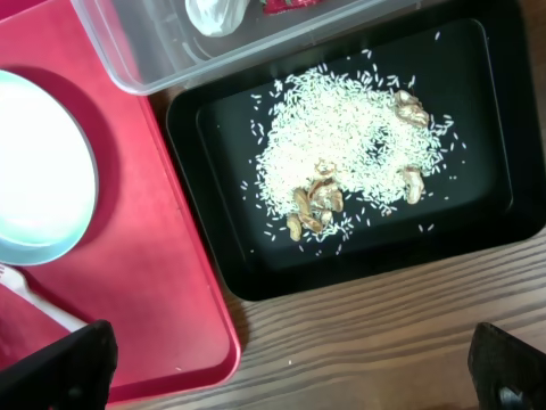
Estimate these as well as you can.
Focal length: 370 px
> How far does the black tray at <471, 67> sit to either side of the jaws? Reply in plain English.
14.1 centimeters right to line up with the black tray at <471, 67>.
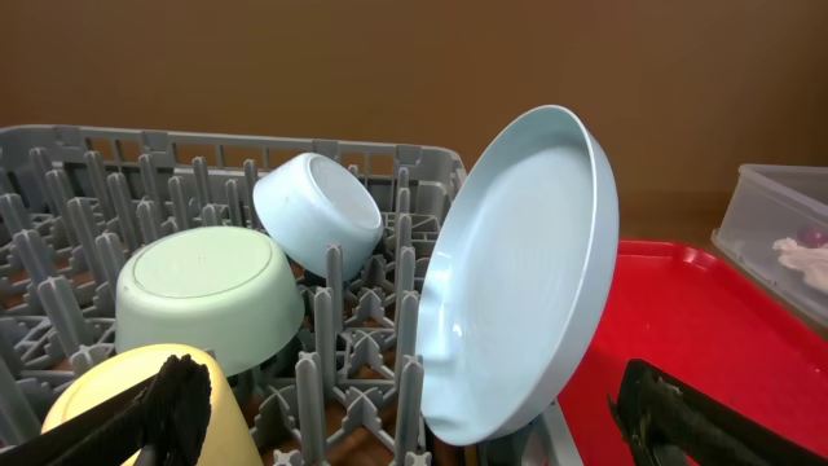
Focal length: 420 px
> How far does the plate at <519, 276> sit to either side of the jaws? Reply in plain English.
6.1 centimeters right to line up with the plate at <519, 276>.
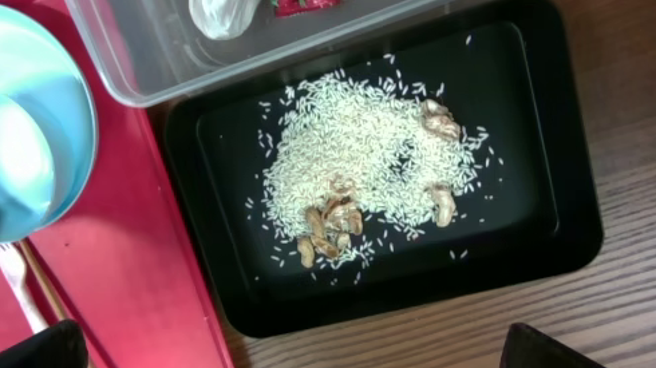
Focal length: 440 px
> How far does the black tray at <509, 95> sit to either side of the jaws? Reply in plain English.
15.3 centimeters right to line up with the black tray at <509, 95>.
